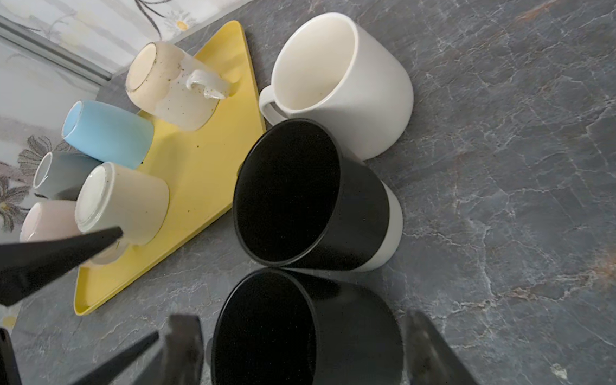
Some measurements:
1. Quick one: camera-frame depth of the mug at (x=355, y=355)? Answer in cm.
22.4 centimetres
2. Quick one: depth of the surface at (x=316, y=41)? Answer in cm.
28.4 centimetres
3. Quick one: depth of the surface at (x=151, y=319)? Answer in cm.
44.9 centimetres
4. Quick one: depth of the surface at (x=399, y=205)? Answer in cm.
29.1 centimetres
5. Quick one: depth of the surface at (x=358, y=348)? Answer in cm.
22.7 centimetres
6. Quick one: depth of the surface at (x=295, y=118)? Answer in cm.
24.0 centimetres
